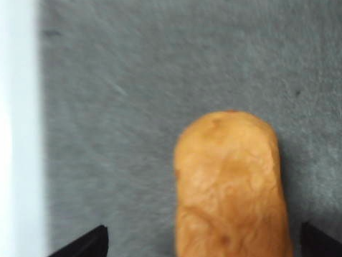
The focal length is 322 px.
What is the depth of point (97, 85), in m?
0.177
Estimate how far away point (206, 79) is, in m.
0.179
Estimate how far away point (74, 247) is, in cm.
10.2
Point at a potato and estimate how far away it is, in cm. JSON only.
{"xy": [231, 212], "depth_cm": 12.5}
